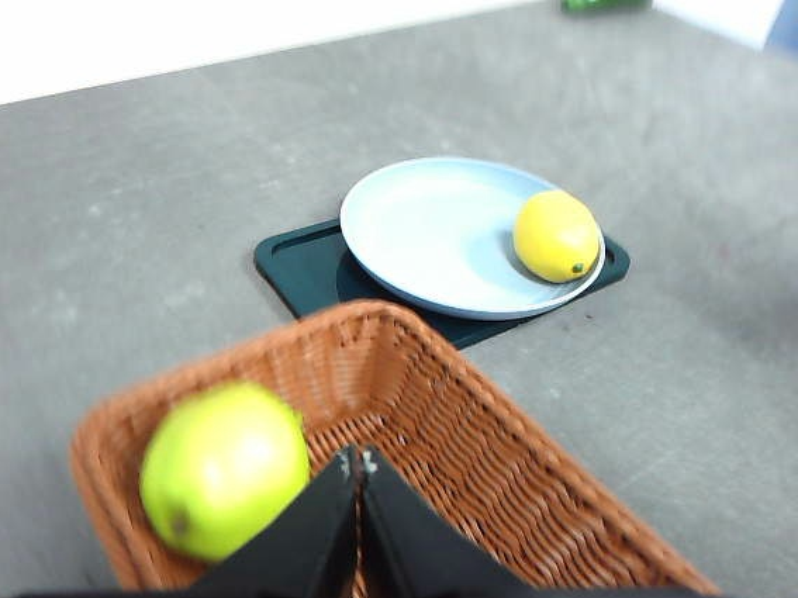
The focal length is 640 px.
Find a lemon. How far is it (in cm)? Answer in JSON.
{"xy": [555, 228], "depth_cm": 45.8}
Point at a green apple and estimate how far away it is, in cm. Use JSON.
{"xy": [227, 463], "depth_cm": 27.1}
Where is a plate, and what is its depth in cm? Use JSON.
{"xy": [427, 224], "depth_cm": 53.2}
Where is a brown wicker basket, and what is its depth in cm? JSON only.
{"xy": [370, 376], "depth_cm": 38.3}
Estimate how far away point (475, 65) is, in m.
0.784
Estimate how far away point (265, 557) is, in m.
0.086
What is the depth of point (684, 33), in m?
0.907
